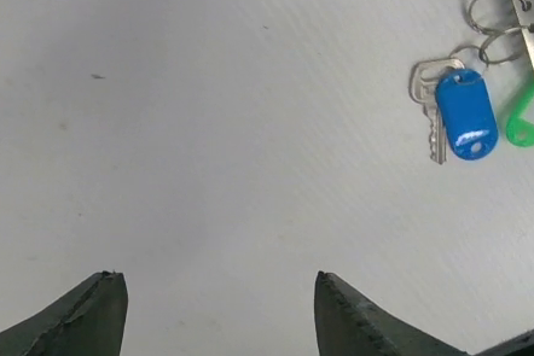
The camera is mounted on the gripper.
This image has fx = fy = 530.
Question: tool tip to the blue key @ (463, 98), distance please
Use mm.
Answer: approximately 169 millimeters

